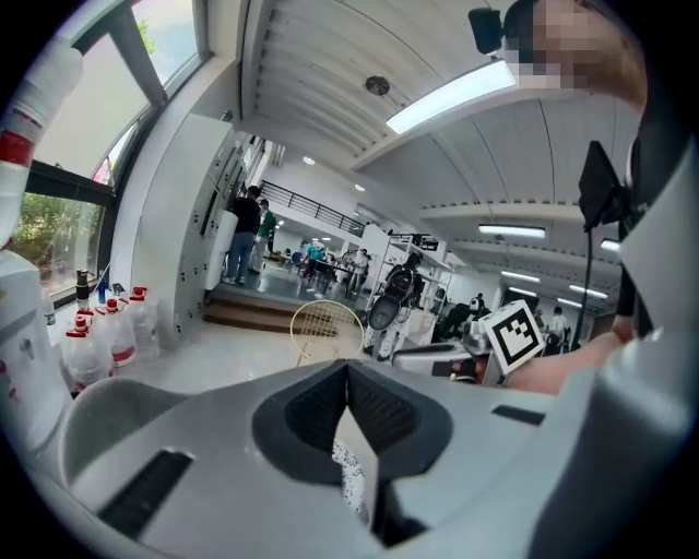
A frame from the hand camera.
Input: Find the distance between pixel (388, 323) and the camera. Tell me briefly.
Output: From where the picture was taken, pixel (388, 323) is about 189.3 cm away.
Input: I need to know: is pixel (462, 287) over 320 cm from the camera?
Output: yes
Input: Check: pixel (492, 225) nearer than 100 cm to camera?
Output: no
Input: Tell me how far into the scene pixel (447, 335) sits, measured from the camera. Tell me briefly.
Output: The estimated depth of pixel (447, 335) from the camera is 310.0 cm.
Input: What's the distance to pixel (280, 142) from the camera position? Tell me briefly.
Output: The distance between the lens and pixel (280, 142) is 196.4 cm.
